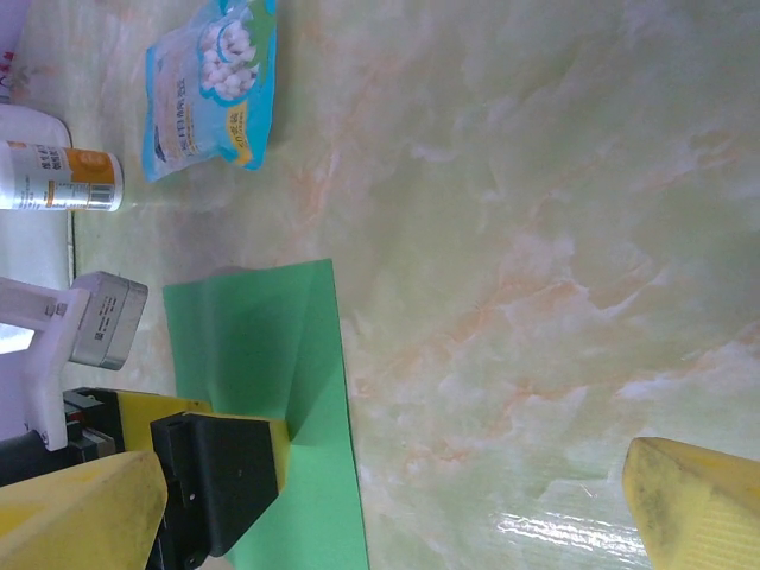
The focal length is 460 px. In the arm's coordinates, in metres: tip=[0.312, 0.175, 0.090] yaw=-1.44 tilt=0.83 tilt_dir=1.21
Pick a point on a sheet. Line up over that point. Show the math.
Sheet: at (255, 344)
Where the gripper would land: (558, 381)
Offset right in the image ≈ -0.178 m
Offset up in the image ≈ -0.010 m, ignoring height (the point only appears above the landing spot because of the viewpoint)
Image right, in the arm's axes = (cos(yaw), sin(yaw)) = (cos(-1.44), sin(-1.44)) = (0.130, -0.991)
Image up, in the arm's axes = (-sin(yaw), cos(yaw)) = (0.991, 0.130)
Move = offset right · image right + offset up · image up = -0.178 · (0.130, -0.991) + (-0.010) · (0.991, 0.130) = (-0.033, 0.175) m
New position = tip + move = (0.312, 0.175) + (-0.033, 0.175) = (0.279, 0.350) m
Length of the move = √((-0.033)² + 0.175²) = 0.178 m
Lined up before moving (within 0.02 m)? 0.178 ≥ 0.02, so no
